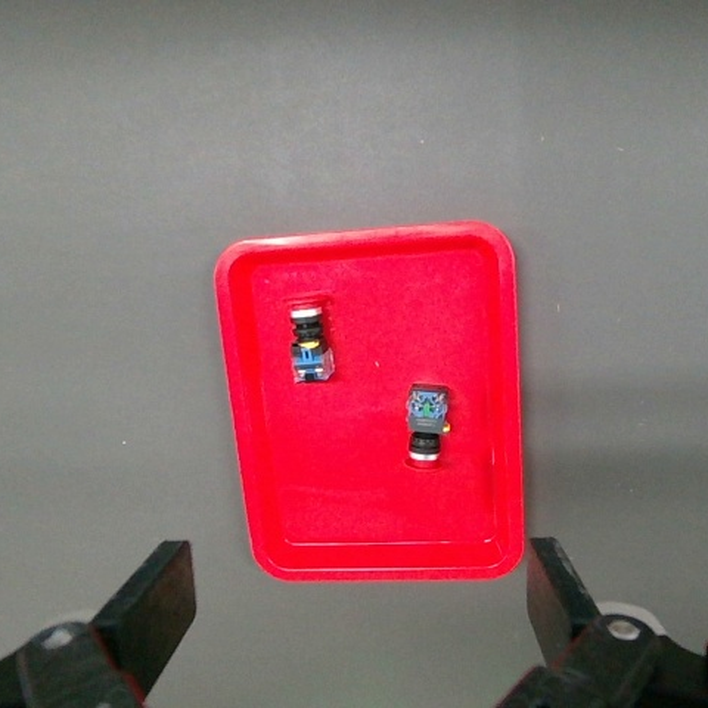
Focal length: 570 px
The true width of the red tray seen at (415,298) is 26.6 centimetres.
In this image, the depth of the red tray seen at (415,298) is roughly 52.0 centimetres.
